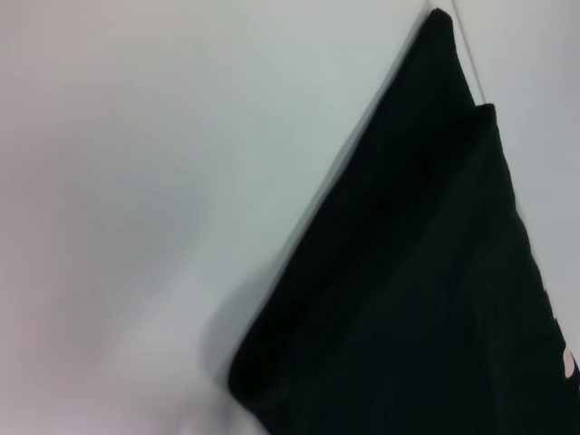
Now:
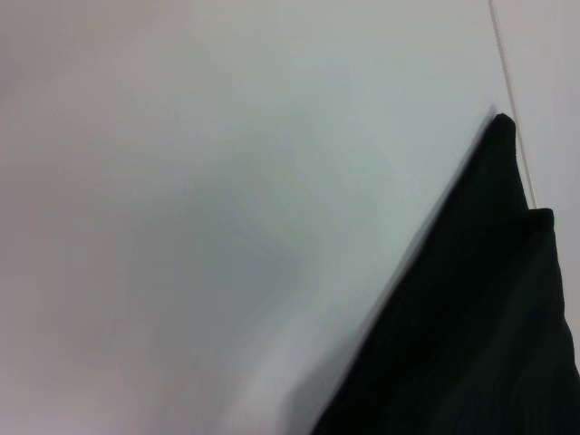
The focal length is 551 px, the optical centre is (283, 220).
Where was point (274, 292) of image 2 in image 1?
[183, 217]
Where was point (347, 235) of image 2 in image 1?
[263, 152]
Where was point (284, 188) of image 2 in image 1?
[182, 112]
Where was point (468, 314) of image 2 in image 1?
[401, 217]
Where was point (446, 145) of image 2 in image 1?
[374, 48]
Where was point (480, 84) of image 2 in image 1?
out of view
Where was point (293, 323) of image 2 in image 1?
[209, 244]
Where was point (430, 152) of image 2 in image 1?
[355, 57]
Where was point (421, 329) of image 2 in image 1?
[352, 237]
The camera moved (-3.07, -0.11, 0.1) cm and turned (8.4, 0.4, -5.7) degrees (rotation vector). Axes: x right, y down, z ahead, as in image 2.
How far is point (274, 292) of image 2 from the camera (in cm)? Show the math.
Same point in image 1: (183, 217)
Lens distortion: small
Without the rotation = (183, 217) rotated by (-8.4, -0.4, 5.7) degrees = (175, 288)
Disparity in x = 175 - 274 = -99 px
Pixels from centre = 175 - 283 = -108 px
Depth = (focal length × move right - pixels from centre × move ahead) / disparity = (551 × (-3.07) - (-108) × 0.1) / (-99) = (-1691.57 - (-10.8)) / (-99) = -1680.77 / (-99) = 17.0 cm
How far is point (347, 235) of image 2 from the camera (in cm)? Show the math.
Same point in image 1: (263, 152)
Lens distortion: small
Without the rotation = (263, 152) rotated by (-8.4, -0.4, 5.7) degrees = (262, 231)
Disparity in x = 262 - 347 = -85 px
Pixels from centre = 262 - 283 = -21 px
Depth = (focal length × move right - pixels from centre × move ahead) / disparity = (551 × (-3.07) - (-21) × 0.1) / (-85) = (-1691.57 - (-2.1)) / (-85) = -1689.47 / (-85) = 19.9 cm
